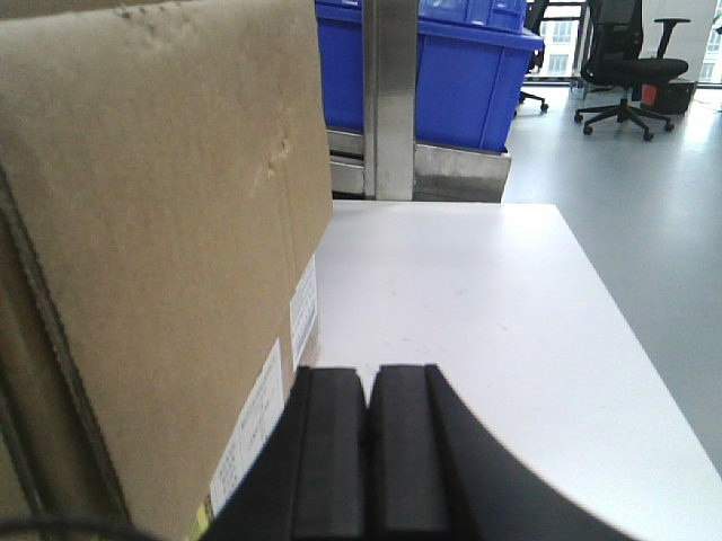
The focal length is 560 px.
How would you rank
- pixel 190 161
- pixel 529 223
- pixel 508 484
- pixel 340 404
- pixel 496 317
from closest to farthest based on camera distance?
pixel 508 484 → pixel 340 404 → pixel 190 161 → pixel 496 317 → pixel 529 223

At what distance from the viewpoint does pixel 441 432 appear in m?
0.084

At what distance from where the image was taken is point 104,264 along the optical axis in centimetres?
12.8

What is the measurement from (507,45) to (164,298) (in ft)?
2.219

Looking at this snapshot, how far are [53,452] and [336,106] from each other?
0.714 m

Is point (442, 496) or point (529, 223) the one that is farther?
point (529, 223)

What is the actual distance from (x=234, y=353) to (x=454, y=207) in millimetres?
561

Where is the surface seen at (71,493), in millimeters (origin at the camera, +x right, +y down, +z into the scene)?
(-66, 56, 129)

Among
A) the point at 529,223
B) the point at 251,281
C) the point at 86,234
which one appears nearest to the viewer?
the point at 86,234

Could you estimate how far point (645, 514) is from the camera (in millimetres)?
316

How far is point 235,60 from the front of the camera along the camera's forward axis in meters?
0.203

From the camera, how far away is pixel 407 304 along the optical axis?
0.523 m

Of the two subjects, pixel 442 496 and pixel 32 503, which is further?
pixel 32 503

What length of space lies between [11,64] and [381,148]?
64.4 cm

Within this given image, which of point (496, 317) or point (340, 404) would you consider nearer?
point (340, 404)

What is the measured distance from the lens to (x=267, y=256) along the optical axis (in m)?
0.246

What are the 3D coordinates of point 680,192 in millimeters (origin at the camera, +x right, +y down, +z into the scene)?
(1712, -318, 2993)

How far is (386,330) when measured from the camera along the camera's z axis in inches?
19.04

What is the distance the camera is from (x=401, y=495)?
7.4 cm

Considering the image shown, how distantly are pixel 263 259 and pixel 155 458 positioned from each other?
0.104m

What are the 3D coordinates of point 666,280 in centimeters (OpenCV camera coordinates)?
(117.3, 11.0, 214.9)

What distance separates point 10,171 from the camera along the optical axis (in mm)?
101
